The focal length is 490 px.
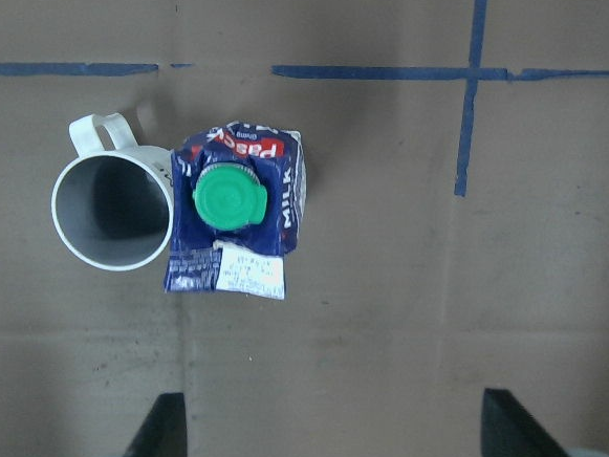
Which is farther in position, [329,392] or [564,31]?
[329,392]

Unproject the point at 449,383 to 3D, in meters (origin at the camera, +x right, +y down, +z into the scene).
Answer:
(0.142, 0.152, 0.480)

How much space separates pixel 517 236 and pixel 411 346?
0.462 feet

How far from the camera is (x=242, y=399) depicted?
0.474 m

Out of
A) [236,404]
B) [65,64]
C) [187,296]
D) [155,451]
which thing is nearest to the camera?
[155,451]

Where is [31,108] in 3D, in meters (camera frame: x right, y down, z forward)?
(-0.224, -0.099, 0.395)

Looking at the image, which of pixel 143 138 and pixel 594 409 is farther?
pixel 594 409

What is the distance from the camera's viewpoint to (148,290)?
440mm

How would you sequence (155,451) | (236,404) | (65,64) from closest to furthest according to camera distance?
(155,451) < (65,64) < (236,404)

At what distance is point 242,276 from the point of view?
9.33 inches

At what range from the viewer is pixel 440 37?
0.396 meters

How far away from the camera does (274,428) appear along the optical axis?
1.589ft

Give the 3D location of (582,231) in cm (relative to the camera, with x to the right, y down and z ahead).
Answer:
(25.1, 0.2, 44.5)

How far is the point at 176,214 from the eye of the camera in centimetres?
23.0

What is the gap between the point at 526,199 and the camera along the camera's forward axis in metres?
0.435

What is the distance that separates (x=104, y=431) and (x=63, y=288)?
0.503 feet

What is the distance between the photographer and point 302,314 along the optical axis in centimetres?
45.3

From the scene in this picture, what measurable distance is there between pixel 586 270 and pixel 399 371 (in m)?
0.197

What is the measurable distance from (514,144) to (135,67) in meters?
0.323

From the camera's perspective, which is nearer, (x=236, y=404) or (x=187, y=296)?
(x=187, y=296)

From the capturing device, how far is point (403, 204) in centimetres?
43.1

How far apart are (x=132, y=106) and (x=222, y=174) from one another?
22.4 cm

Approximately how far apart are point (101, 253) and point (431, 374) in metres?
0.324
